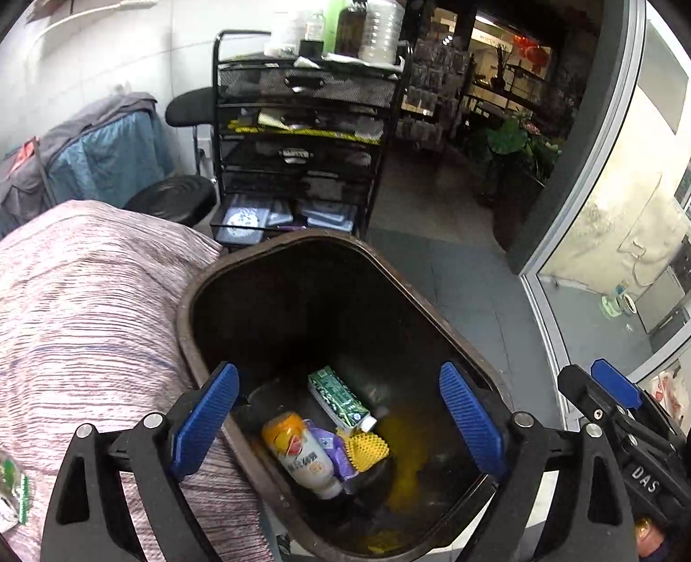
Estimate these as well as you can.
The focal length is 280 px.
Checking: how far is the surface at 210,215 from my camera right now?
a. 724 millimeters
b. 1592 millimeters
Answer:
a
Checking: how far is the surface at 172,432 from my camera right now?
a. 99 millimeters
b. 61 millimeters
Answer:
b
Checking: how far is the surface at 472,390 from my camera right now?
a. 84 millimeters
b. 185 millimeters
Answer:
a
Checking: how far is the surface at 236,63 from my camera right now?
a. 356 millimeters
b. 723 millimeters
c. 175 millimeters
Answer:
a
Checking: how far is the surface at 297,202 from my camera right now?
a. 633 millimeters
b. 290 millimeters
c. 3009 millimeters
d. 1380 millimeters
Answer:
a
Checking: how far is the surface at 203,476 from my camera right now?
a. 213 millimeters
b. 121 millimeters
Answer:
b
